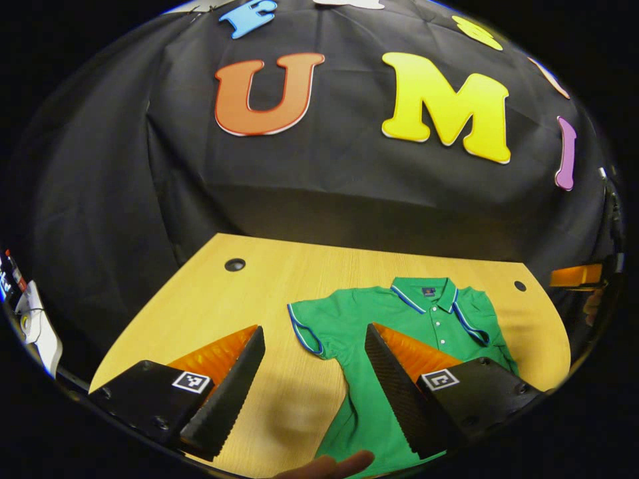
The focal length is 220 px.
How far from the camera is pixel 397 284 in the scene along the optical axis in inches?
16.92

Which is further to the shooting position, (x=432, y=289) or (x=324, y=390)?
(x=432, y=289)

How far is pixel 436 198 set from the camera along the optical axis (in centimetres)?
44.3

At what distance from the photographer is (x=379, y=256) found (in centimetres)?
54.0

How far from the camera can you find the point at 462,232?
0.47 meters

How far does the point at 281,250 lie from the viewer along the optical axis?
54.8 centimetres

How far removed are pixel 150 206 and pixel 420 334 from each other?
80.8 cm

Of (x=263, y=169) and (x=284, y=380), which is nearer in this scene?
(x=284, y=380)

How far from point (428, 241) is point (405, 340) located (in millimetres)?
470

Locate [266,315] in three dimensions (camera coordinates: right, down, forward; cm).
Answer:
(-9.5, 15.5, 35.1)

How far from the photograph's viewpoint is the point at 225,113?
1.377ft

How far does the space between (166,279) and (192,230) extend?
0.26 metres

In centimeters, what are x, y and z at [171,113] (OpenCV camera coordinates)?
(-42.8, -42.3, 39.8)

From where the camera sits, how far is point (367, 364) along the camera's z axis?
0.867 feet

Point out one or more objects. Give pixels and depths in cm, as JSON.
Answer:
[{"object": "collar", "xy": [426, 296], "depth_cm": 40.1}, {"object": "light wooden table", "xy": [266, 286], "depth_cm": 42.2}]

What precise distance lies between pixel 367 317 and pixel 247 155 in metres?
0.49

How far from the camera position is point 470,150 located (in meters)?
0.36

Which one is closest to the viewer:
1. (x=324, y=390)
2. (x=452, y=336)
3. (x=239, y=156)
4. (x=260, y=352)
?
(x=260, y=352)
